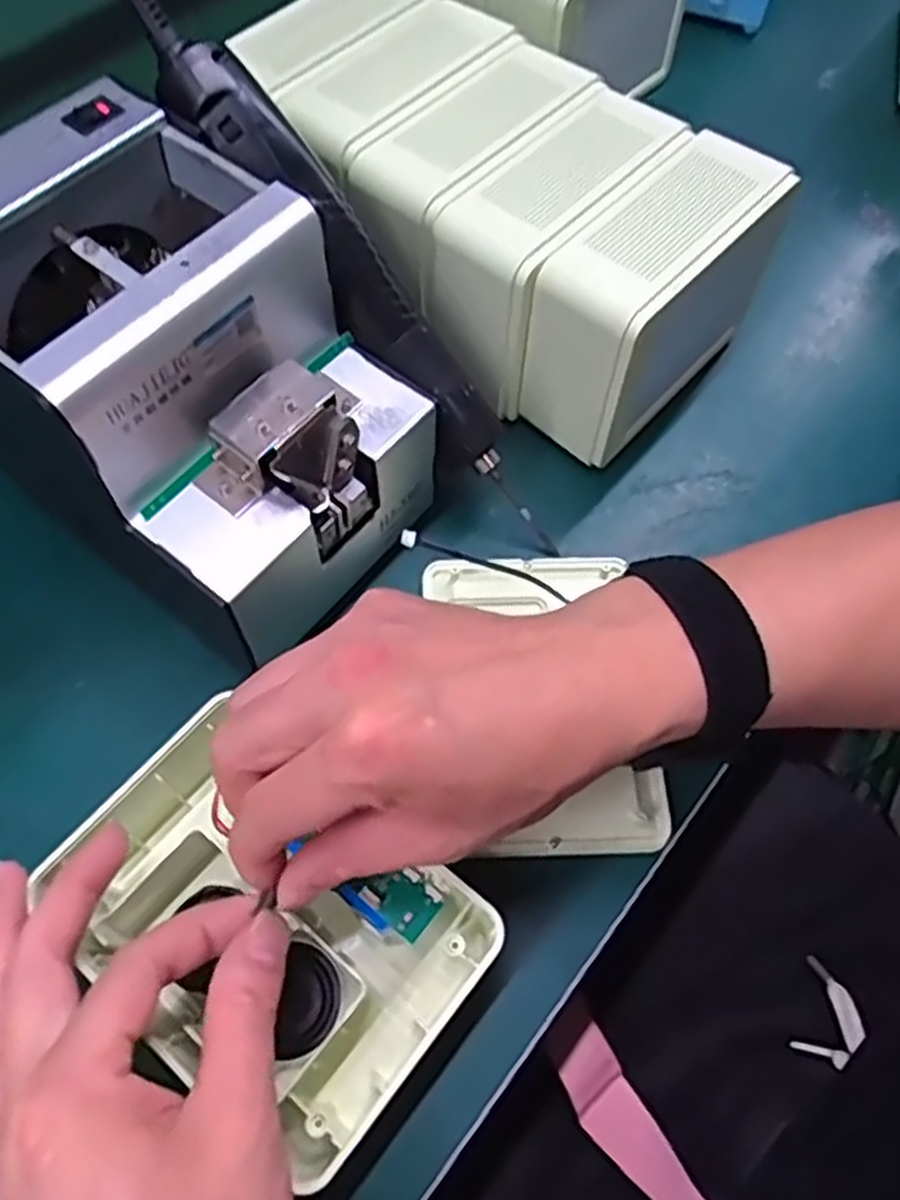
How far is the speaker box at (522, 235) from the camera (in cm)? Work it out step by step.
Opposite edges: (668, 115), (494, 411)
True span: about 17.2 cm
Apparent span = sqrt((668 - 494)^2 + (411 - 115)^2) = 343 px
Focal length: about 830 px
Depth = focal length * true span / apparent span = 830 * 17.2 / 343 = 41.6 cm
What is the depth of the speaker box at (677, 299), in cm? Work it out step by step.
Opposite edges: (775, 159), (520, 416)
True span: about 18.2 cm
Apparent span = sqrt((775 - 520)^2 + (416 - 159)^2) = 362 px
Depth = focal length * true span / apparent span = 830 * 18.2 / 362 = 41.7 cm
